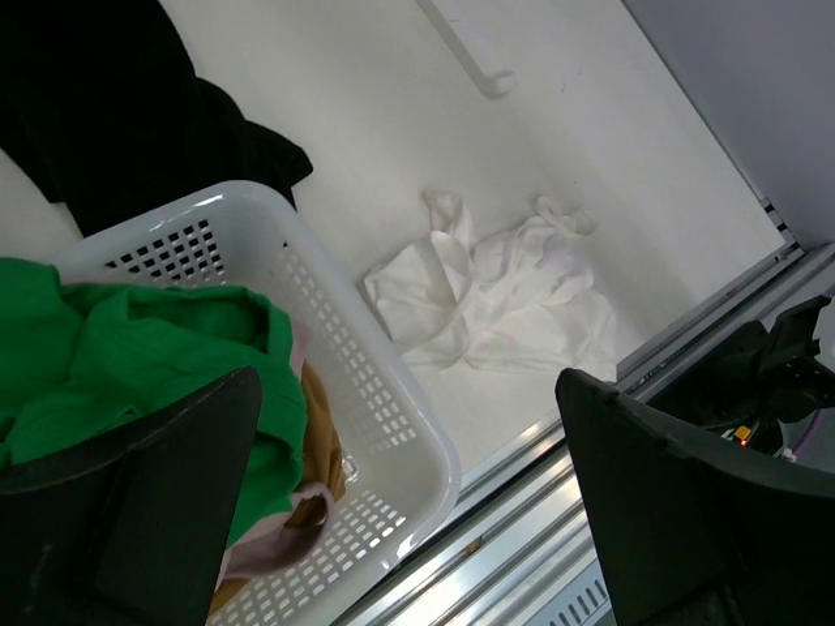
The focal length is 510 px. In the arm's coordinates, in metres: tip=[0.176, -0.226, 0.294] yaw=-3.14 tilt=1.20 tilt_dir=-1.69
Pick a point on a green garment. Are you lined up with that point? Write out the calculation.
Green garment: at (97, 357)
Going straight down, the gripper lands at: (317, 441)
Offset right in the image ≈ -0.133 m
Offset up in the image ≈ 0.036 m
Image right, in the arm's axes = (cos(yaw), sin(yaw)) = (cos(-3.14), sin(-3.14)) = (-1.000, -0.002)
Image up, in the arm's axes = (-sin(yaw), cos(yaw)) = (0.002, -1.000)
Move = offset right × image right + offset up × image up = -0.133 × (-1.000, -0.002) + 0.036 × (0.002, -1.000) = (0.133, -0.036) m
Target = tip + move = (0.176, -0.226) + (0.133, -0.036) = (0.309, -0.262) m
Distance to move = √(0.133² + (-0.036)²) = 0.138 m
Lined up (within 0.02 m)? 0.138 ≥ 0.02, so no
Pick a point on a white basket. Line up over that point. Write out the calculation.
White basket: at (222, 235)
Going straight down, the gripper lands at: (317, 441)
Offset right in the image ≈ -0.081 m
Offset up in the image ≈ 0.136 m
Image right, in the arm's axes = (cos(yaw), sin(yaw)) = (cos(-3.14), sin(-3.14)) = (-1.000, -0.002)
Image up, in the arm's axes = (-sin(yaw), cos(yaw)) = (0.002, -1.000)
Move = offset right × image right + offset up × image up = -0.081 × (-1.000, -0.002) + 0.136 × (0.002, -1.000) = (0.081, -0.136) m
Target = tip + move = (0.176, -0.226) + (0.081, -0.136) = (0.257, -0.362) m
Distance to move = √(0.081² + (-0.136)²) = 0.158 m
Lined up to begin with (within 0.02 m)? 0.158 ≥ 0.02, so no
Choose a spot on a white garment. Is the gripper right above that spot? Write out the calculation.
White garment: at (509, 303)
Going straight down, the gripper lands at: (317, 441)
Offset right in the image ≈ 0.162 m
Offset up in the image ≈ 0.127 m
Image right, in the arm's axes = (cos(yaw), sin(yaw)) = (cos(-3.14), sin(-3.14)) = (-1.000, -0.002)
Image up, in the arm's axes = (-sin(yaw), cos(yaw)) = (0.002, -1.000)
Move = offset right × image right + offset up × image up = 0.162 × (-1.000, -0.002) + 0.127 × (0.002, -1.000) = (-0.162, -0.127) m
Target = tip + move = (0.176, -0.226) + (-0.162, -0.127) = (0.014, -0.353) m
Distance to move = √((-0.162)² + (-0.127)²) = 0.206 m
Lined up (within 0.02 m)? 0.206 ≥ 0.02, so no
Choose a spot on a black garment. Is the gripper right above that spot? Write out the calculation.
Black garment: at (111, 124)
Going straight down, the gripper lands at: (317, 441)
Offset right in the image ≈ -0.152 m
Offset up in the image ≈ 0.186 m
Image right, in the arm's axes = (cos(yaw), sin(yaw)) = (cos(-3.14), sin(-3.14)) = (-1.000, -0.002)
Image up, in the arm's axes = (-sin(yaw), cos(yaw)) = (0.002, -1.000)
Move = offset right × image right + offset up × image up = -0.152 × (-1.000, -0.002) + 0.186 × (0.002, -1.000) = (0.152, -0.186) m
Target = tip + move = (0.176, -0.226) + (0.152, -0.186) = (0.328, -0.412) m
Distance to move = √(0.152² + (-0.186)²) = 0.240 m
Lined up (within 0.02 m)? 0.240 ≥ 0.02, so no
